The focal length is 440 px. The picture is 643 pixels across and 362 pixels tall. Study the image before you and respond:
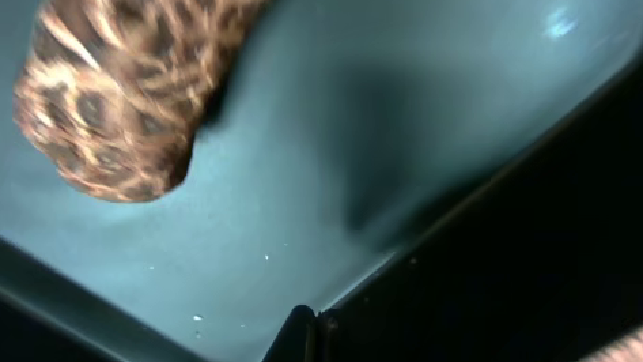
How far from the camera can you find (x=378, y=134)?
0.10 meters

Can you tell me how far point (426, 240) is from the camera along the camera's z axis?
0.11 m

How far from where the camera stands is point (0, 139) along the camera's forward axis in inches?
4.26

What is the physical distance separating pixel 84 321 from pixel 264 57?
3.99 inches

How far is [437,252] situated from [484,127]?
32 millimetres

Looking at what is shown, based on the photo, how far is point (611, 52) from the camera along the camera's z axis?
8.8 centimetres

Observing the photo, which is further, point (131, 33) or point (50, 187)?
point (50, 187)

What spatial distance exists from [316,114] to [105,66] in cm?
4.4

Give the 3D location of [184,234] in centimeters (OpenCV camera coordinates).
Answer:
(-3.7, 1.4, 11.7)

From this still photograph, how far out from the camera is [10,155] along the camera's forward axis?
11.0 cm

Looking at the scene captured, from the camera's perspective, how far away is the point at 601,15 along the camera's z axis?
3.35 inches

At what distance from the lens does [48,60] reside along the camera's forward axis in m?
0.07

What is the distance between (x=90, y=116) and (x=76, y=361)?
0.308ft

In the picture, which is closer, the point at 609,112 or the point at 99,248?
the point at 609,112

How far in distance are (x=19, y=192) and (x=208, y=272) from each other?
5.4 cm

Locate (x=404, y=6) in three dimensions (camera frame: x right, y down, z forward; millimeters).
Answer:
(16, -35, 87)

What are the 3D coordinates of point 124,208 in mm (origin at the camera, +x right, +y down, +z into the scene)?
(-52, 7, 115)

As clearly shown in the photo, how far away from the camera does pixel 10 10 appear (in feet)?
0.30

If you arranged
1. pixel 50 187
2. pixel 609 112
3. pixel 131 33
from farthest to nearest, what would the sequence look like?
pixel 50 187 > pixel 609 112 > pixel 131 33

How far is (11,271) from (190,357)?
0.06m

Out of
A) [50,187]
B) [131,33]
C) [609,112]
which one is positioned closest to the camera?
[131,33]

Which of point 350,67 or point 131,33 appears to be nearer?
point 131,33

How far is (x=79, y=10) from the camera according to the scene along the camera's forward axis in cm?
6.7
